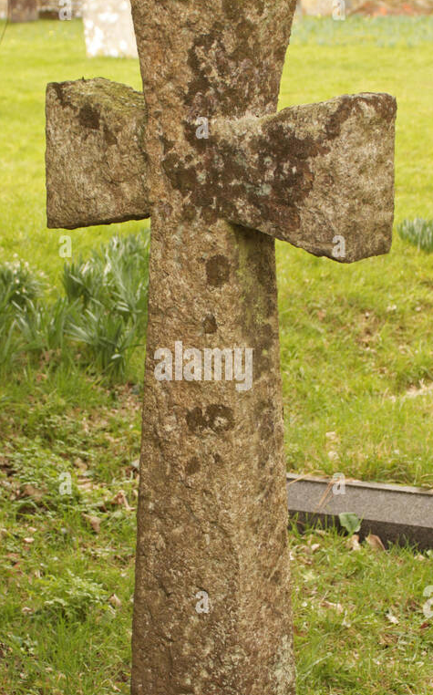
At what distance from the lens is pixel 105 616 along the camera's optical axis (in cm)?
371

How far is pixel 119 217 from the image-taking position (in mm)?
2892

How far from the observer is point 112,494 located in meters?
4.66

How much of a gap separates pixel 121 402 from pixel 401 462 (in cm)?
146

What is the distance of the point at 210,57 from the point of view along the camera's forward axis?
259 cm

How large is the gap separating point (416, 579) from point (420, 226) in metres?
3.93

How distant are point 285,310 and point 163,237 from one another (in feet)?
12.6

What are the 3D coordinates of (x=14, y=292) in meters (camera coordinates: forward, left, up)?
(5.65, 1.00, 0.27)

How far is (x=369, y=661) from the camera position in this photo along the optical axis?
136 inches

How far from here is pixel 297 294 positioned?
6747 millimetres

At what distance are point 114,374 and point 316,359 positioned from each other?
3.73ft

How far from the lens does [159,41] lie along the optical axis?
8.59 feet

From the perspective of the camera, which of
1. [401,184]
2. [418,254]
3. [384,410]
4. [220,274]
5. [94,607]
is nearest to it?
[220,274]

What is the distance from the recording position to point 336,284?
6922mm

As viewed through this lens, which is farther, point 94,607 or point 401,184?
point 401,184

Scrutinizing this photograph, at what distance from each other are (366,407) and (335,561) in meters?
1.37

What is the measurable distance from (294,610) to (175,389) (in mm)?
1401

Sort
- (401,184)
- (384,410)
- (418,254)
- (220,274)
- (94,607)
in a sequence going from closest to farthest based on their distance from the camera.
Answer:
1. (220,274)
2. (94,607)
3. (384,410)
4. (418,254)
5. (401,184)

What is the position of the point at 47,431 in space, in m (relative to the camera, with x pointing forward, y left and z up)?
(5.11, 0.76, -0.38)

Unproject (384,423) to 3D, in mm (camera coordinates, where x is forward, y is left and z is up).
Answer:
(5100, -748, -340)

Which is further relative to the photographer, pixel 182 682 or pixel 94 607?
pixel 94 607

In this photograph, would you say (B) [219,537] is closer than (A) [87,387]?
Yes

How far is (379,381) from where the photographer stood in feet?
19.0
